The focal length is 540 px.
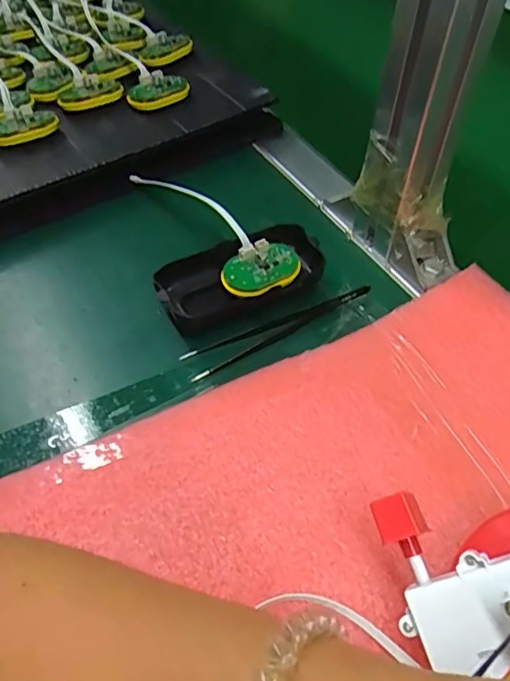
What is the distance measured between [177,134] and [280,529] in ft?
1.041

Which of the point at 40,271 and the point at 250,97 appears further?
the point at 250,97

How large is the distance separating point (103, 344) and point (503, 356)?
0.248 m

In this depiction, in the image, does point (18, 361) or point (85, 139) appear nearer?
point (18, 361)

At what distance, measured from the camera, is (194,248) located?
1.213 ft

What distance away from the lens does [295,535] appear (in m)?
0.264

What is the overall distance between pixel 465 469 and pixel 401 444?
0.035m

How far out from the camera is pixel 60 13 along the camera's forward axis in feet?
1.635

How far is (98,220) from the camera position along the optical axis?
1.385ft

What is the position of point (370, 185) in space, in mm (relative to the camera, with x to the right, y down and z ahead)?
(78, -105, 368)

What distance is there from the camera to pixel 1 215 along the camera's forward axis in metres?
0.396

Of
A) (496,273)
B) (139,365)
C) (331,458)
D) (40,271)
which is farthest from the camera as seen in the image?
(496,273)

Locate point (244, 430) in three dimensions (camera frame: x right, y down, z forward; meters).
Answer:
(-0.006, 0.049, 0.298)

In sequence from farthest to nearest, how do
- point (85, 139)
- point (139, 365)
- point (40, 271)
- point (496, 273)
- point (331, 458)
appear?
point (496, 273) > point (85, 139) > point (40, 271) > point (139, 365) > point (331, 458)

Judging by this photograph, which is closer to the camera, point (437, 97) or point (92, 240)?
point (437, 97)

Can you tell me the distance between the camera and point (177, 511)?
270mm

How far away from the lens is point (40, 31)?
0.500 meters

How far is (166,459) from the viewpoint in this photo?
28.8cm

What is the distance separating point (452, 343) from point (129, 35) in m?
0.407

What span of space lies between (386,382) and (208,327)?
0.113 m

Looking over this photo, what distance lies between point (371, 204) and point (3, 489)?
0.287m

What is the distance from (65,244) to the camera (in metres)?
0.400

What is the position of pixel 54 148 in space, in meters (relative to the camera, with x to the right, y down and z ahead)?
(-0.157, -0.150, 0.426)
